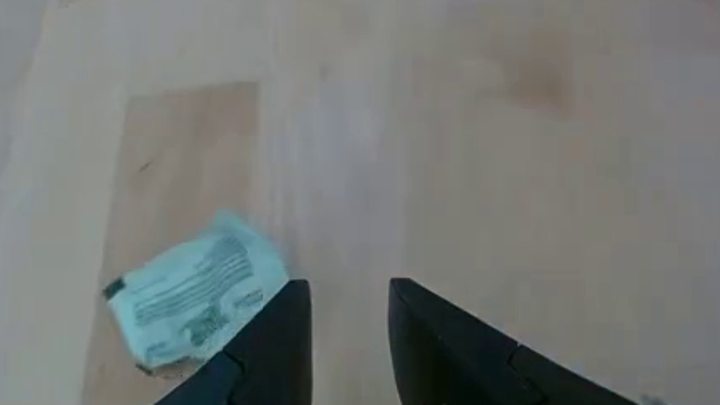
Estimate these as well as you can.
Q: Determine whether the spot at pixel [647, 333] is located at a distance greater than 0.053 m from the camera.
A: yes
Q: Would you say the spot at pixel [670, 191] or the spot at pixel [325, 66] is farther from the camera?
A: the spot at pixel [325, 66]
Q: If you measured straight from the spot at pixel [270, 271] to the spot at pixel [325, 66] with a ruler, what would you get?
A: 0.070 m
Q: The spot at pixel [575, 240] and the spot at pixel [123, 392]: distance?
A: 0.125 m
Q: For this image, determine the depth of the spot at pixel [446, 146].
A: 0.156 m
Q: Tell me how far into the scene the spot at pixel [575, 240] sits, measured from the camera.
A: 0.141 m
Q: please estimate depth for the spot at pixel [123, 392]
A: 0.141 m
